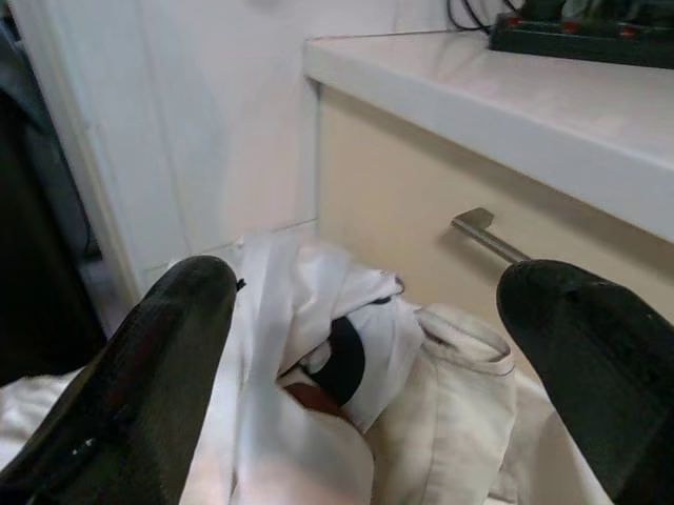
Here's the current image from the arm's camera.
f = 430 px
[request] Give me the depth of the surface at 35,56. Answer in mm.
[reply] 386 millimeters
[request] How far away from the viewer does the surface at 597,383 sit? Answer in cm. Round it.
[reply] 7 centimeters
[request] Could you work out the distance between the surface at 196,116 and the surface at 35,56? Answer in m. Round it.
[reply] 0.15 meters
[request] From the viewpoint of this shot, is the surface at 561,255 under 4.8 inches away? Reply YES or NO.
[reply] NO
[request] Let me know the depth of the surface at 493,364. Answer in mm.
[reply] 274 millimeters
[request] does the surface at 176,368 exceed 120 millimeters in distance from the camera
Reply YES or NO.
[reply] NO
